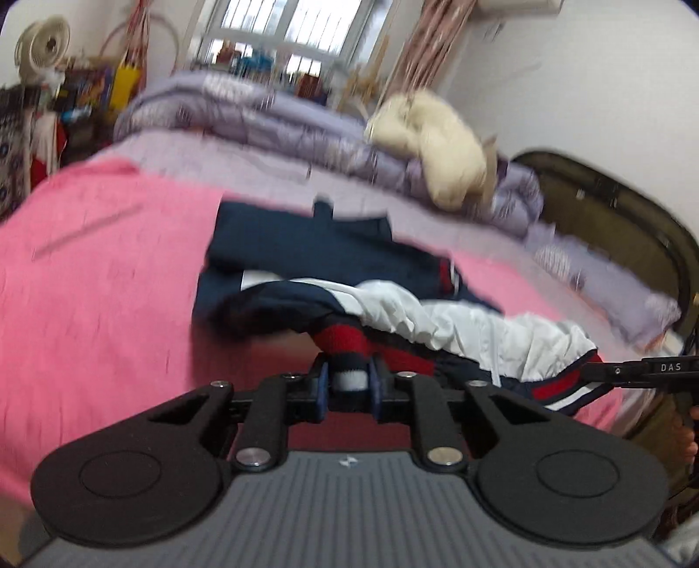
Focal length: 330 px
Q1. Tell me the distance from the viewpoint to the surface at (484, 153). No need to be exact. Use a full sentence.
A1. The surface at (484, 153) lies at roughly 1194 mm from the camera.

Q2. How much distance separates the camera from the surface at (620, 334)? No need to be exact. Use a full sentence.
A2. The distance between the lens and the surface at (620, 334) is 828 mm.

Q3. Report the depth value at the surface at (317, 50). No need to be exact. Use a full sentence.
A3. From where the picture was taken, the surface at (317, 50) is about 2593 mm away.

